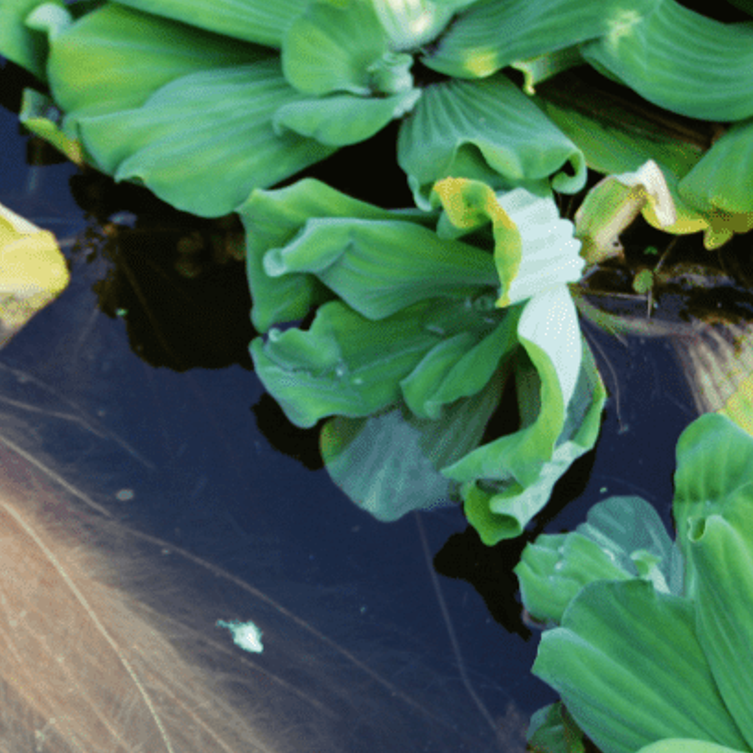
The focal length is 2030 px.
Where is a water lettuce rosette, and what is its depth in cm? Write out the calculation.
Position in the image: (428, 345)
Edges: (254, 194), (564, 470)
Size in the image = √((564 − 254)² + (470 − 194)²) = 415 px
Actual size ≈ 10.2 cm
Depth = focal length × actual size / size in the image = 2030 × 10.2 / 415 = 49.9 cm
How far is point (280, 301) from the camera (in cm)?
50.5
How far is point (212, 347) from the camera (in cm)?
53.5
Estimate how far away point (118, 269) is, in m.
0.54
